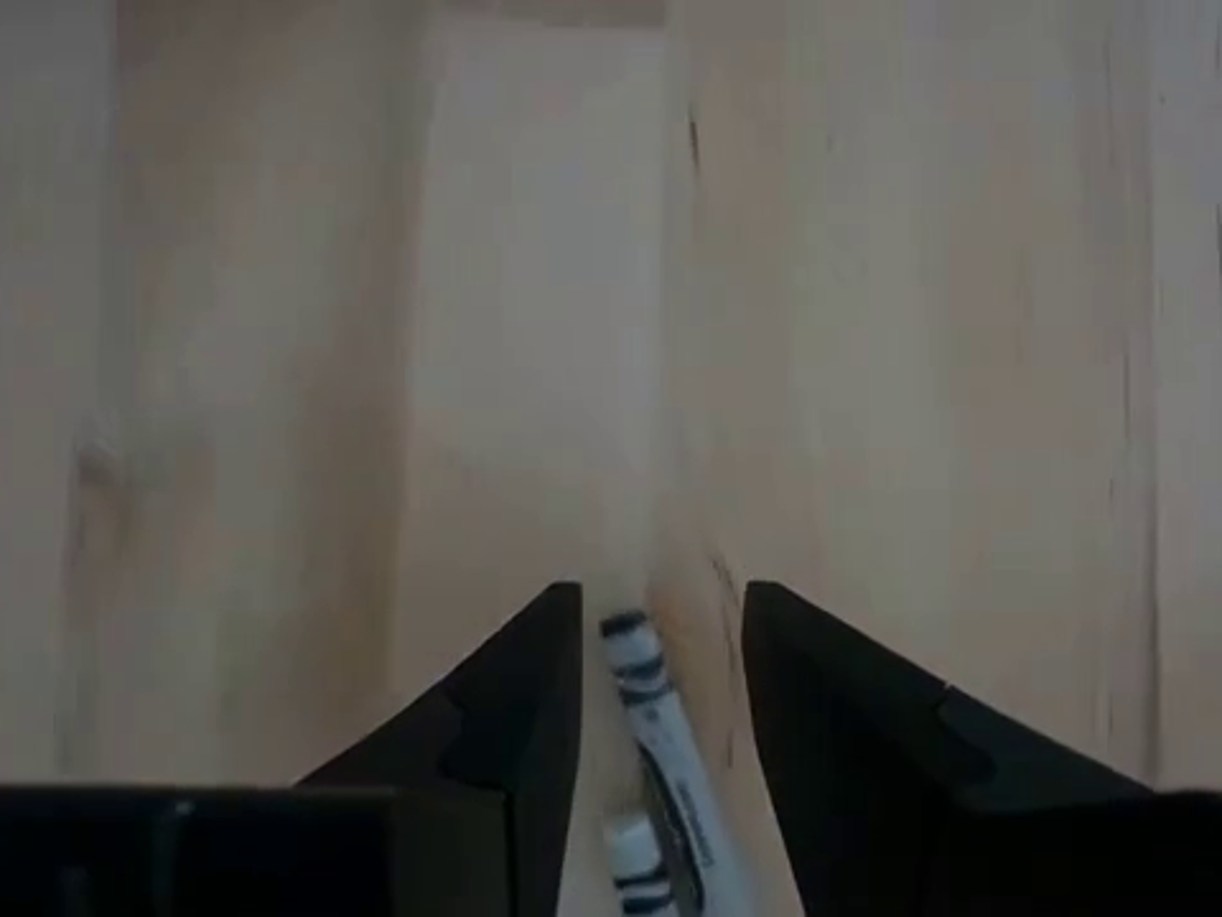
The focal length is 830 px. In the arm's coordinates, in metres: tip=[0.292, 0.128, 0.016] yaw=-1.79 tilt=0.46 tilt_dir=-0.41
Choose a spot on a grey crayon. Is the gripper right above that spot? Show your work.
Grey crayon: pixel (647, 742)
Going straight down, the gripper lands at: (639, 591)
Error right in the picture ≈ 0.001 m
Error up in the picture ≈ -0.023 m
Picture right, in the arm's axes = (cos(yaw), sin(yaw)) = (cos(-1.79), sin(-1.79)) = (-0.217, -0.976)
Picture up, in the arm's axes = (-sin(yaw), cos(yaw)) = (0.976, -0.217)
Move = error right × picture right + error up × picture up = 0.001 × (-0.217, -0.976) + (-0.023) × (0.976, -0.217) = (-0.023, 0.004) m
New position = tip + move = (0.292, 0.128) + (-0.023, 0.004) = (0.269, 0.132) m
Distance to move = √((-0.023)² + 0.004²) = 0.023 m
Lined up (within 0.02 m)? 0.023 ≥ 0.02, so no
